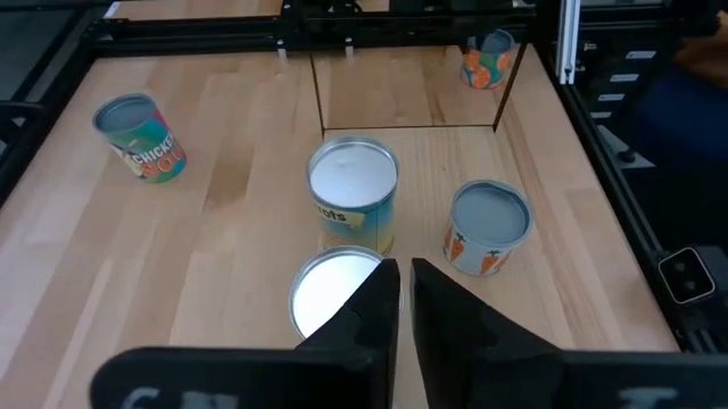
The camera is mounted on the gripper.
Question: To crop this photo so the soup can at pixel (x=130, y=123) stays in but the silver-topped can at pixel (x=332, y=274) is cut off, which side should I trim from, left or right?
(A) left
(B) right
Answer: (B) right

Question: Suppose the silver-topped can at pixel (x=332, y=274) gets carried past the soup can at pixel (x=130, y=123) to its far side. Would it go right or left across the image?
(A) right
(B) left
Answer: (B) left

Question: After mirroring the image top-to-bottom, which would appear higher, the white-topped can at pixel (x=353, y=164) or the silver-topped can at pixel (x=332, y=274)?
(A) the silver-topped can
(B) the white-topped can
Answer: (A) the silver-topped can

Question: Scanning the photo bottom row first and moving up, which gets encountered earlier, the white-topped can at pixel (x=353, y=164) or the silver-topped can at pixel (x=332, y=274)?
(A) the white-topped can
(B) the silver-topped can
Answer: (B) the silver-topped can

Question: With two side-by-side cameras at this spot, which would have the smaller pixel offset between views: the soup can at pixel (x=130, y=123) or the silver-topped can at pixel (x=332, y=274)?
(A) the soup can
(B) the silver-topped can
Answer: (A) the soup can

